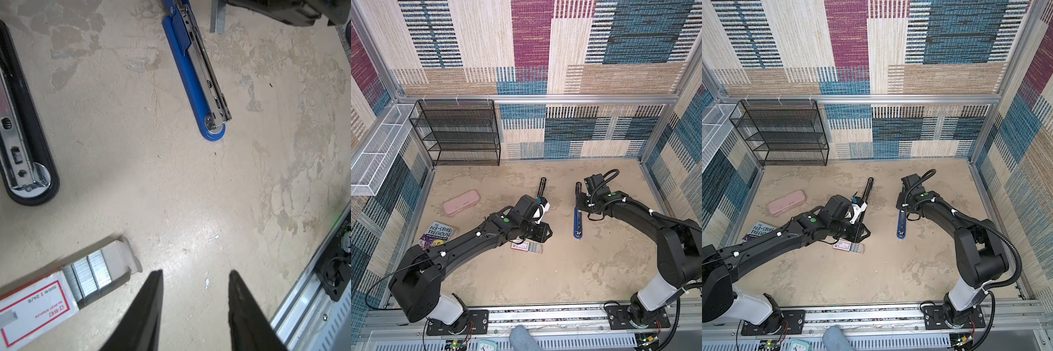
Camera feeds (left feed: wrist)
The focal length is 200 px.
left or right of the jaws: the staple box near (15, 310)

Going by the photo, left.

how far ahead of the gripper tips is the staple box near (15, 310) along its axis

The staple box near (15, 310): 31 mm.

